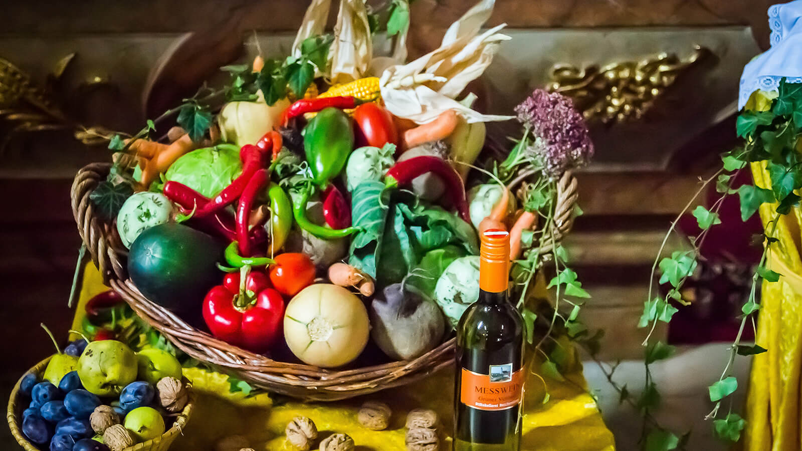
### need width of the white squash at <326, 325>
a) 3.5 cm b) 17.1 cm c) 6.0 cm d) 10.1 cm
d)

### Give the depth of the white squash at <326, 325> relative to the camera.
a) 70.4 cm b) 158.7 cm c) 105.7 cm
c)

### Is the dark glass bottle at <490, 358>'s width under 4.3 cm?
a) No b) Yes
a)

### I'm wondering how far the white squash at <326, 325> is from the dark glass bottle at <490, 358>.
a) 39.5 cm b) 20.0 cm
b)

